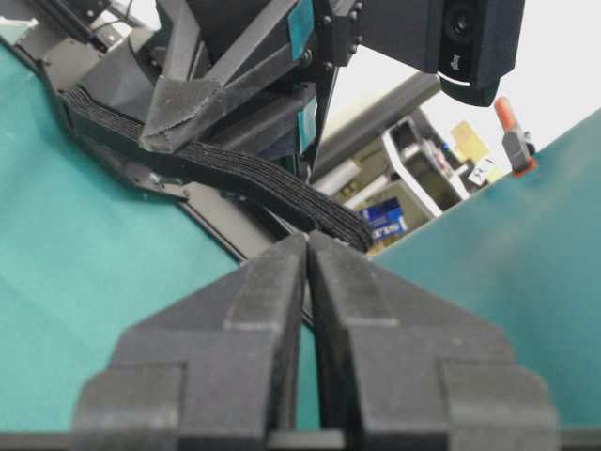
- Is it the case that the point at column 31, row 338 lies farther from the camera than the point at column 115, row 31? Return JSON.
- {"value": false}
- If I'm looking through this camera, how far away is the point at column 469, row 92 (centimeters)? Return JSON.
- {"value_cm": 28.0}
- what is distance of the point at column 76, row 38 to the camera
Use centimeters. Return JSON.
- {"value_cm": 68.7}
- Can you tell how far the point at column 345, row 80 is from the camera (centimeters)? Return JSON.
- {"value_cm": 237.6}
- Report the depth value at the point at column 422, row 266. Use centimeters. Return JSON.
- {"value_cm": 79.1}
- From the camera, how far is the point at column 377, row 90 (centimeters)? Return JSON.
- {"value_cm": 237.0}
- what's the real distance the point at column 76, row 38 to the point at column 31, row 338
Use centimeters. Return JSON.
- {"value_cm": 41.0}
